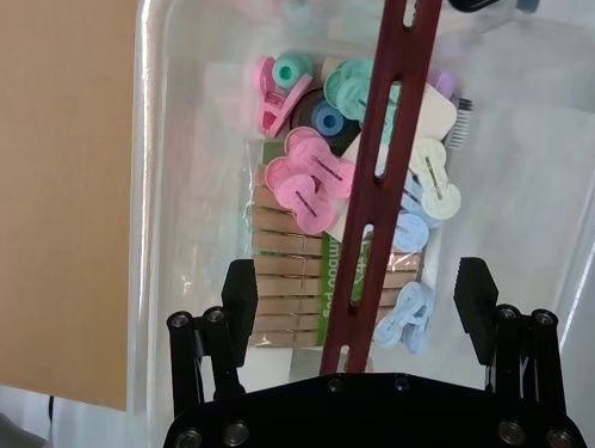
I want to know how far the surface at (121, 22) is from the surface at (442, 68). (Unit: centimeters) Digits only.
24.2
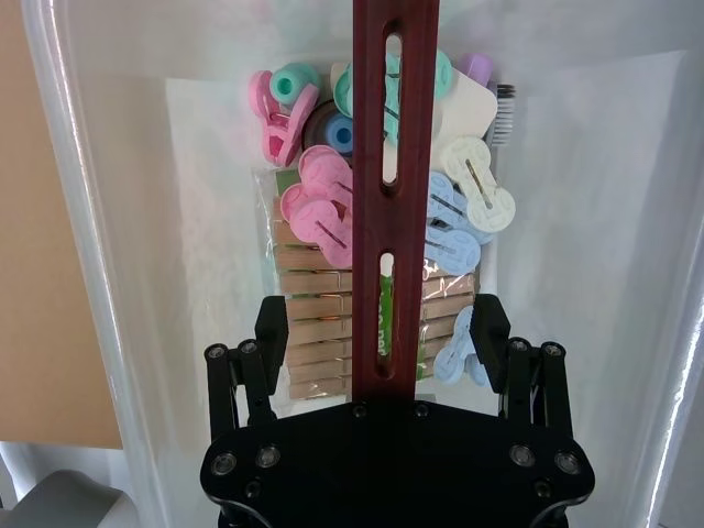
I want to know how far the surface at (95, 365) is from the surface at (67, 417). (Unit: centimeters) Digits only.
7.1
